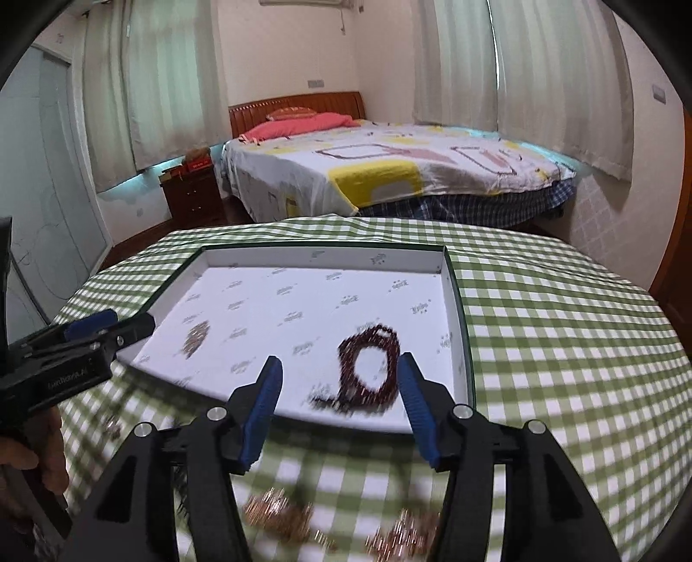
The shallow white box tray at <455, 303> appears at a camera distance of 22 cm.
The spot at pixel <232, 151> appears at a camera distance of 154 cm.
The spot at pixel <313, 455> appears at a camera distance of 15 cm.
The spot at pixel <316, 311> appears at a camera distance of 27 cm.
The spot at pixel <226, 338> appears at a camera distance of 25 cm.
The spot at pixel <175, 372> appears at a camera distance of 21 cm.
